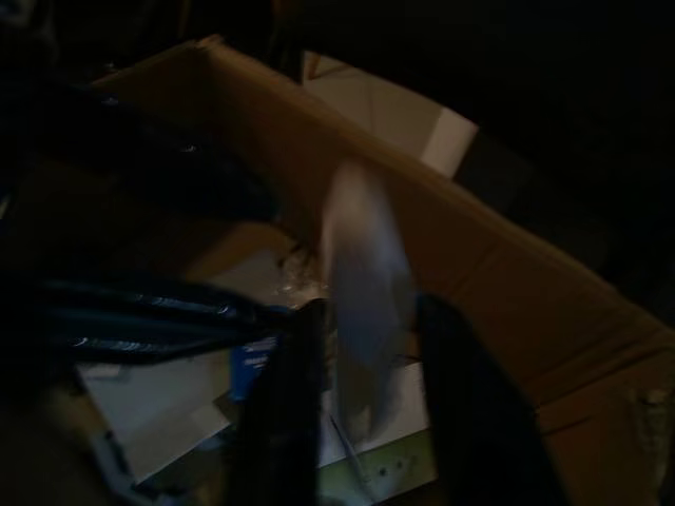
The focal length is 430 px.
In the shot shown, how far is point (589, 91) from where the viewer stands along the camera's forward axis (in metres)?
0.361

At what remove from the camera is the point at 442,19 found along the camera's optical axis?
384 millimetres

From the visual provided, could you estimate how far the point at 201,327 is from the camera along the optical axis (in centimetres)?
11.0

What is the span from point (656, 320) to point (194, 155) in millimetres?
249

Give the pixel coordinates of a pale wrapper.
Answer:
(364, 274)

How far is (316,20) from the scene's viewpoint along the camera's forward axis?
0.414 m

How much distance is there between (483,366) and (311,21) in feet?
1.369

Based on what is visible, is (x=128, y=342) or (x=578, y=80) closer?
(x=128, y=342)

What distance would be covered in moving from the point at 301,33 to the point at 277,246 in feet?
0.702

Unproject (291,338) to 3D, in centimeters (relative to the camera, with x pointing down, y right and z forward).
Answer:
(1.8, -0.9, 8.5)

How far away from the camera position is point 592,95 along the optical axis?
36.1 cm

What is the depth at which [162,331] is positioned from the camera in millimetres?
106

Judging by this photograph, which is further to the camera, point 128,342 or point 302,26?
point 302,26

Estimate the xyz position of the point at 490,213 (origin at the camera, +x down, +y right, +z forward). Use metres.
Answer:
(-0.022, 0.099, 0.279)

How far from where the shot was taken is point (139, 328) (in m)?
0.104

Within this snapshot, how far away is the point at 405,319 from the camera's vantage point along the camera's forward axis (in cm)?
9.7

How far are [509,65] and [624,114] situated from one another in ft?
0.335

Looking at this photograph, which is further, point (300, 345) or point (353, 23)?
point (353, 23)
